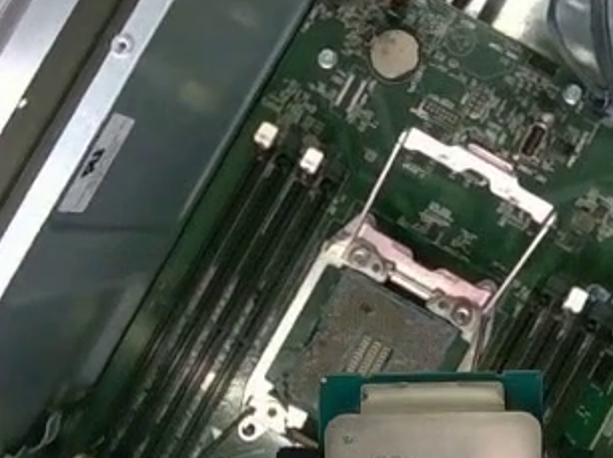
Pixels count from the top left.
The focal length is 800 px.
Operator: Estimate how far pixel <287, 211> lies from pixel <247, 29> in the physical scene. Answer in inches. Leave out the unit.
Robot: 3.2
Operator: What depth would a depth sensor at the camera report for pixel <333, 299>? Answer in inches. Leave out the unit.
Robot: 12.6
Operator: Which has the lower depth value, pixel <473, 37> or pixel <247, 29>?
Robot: pixel <247, 29>
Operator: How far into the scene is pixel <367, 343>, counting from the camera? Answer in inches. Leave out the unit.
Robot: 12.5
